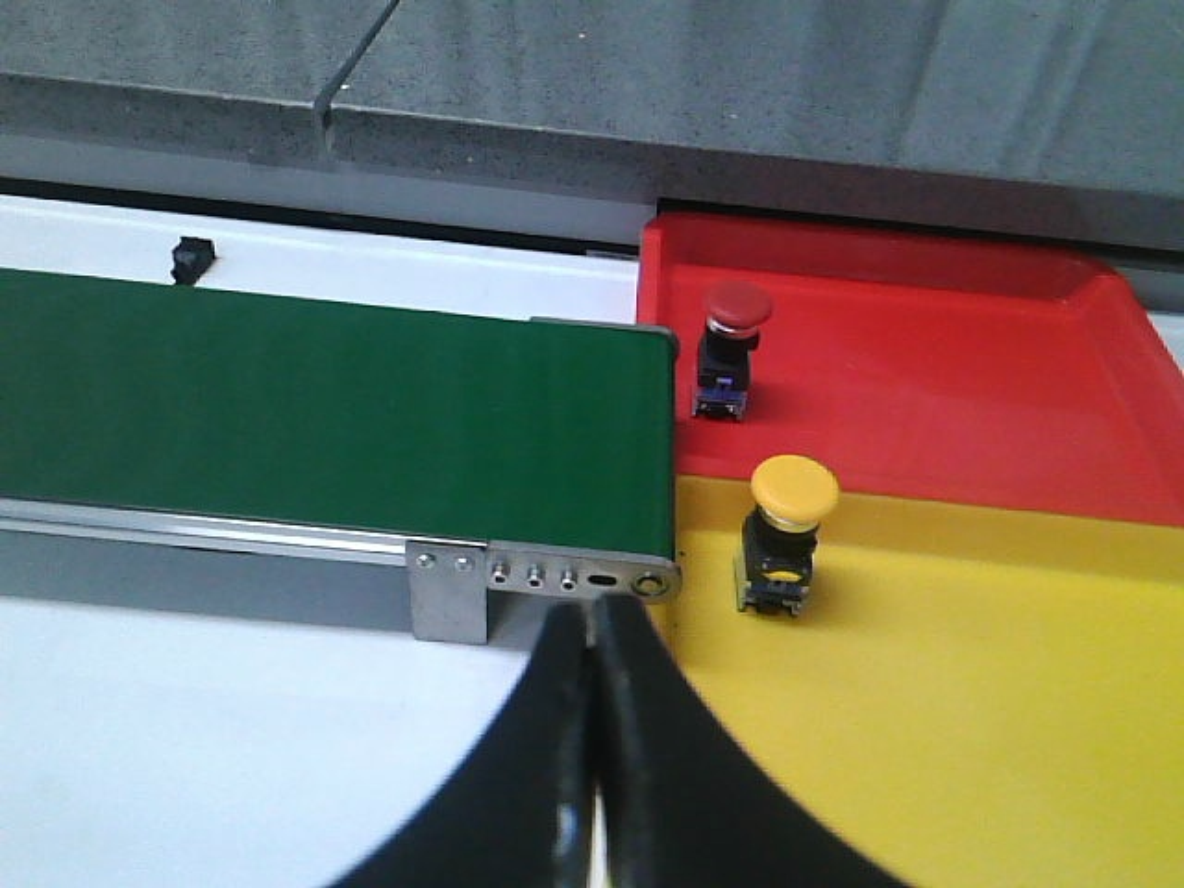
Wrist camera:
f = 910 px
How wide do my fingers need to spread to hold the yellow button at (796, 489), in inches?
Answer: about 1.5 in
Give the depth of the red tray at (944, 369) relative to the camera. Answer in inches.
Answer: about 22.8 in
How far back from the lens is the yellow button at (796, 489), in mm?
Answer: about 392 mm
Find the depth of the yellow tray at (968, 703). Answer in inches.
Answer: about 15.9 in
